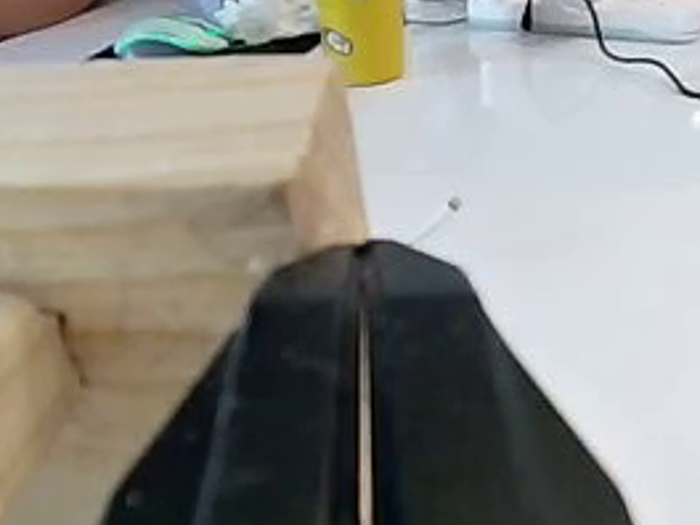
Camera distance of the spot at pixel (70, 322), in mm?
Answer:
About 111 millimeters.
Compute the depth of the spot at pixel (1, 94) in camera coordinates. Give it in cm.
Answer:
About 12.4 centimeters.
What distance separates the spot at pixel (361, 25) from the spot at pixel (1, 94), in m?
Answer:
About 0.542 meters.
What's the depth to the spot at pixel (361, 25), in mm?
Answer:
About 637 millimeters.
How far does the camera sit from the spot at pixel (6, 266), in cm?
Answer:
About 10.8 centimeters.
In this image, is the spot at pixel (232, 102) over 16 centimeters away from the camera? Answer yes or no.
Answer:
No.
